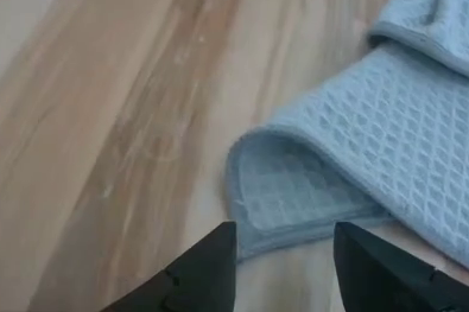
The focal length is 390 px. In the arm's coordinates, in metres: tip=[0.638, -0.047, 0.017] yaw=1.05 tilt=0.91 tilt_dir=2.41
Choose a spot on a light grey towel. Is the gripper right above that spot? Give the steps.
Light grey towel: pixel (460, 137)
Where the gripper would land: (264, 258)
Error right in the picture ≈ 0.084 m
Error up in the picture ≈ 0.055 m
Picture right, in the arm's axes = (cos(yaw), sin(yaw)) = (cos(1.05), sin(1.05)) = (0.498, 0.867)
Picture up, in the arm's axes = (-sin(yaw), cos(yaw)) = (-0.867, 0.498)
Move = error right × picture right + error up × picture up = 0.084 × (0.498, 0.867) + 0.055 × (-0.867, 0.498) = (-0.006, 0.100) m
New position = tip + move = (0.638, -0.047) + (-0.006, 0.100) = (0.632, 0.053) m
Distance to move = √((-0.006)² + 0.100²) = 0.100 m
Lined up (within 0.02 m)? 0.100 ≥ 0.02, so no
